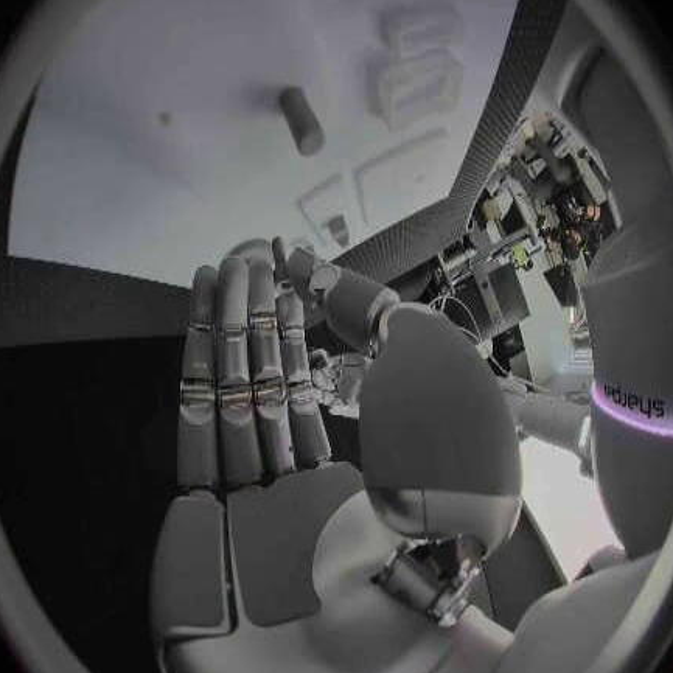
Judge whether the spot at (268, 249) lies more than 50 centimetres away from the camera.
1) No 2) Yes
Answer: 1
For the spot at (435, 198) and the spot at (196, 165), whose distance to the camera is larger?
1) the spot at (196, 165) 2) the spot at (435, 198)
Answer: 2
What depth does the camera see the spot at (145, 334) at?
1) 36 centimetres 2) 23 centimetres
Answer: 2
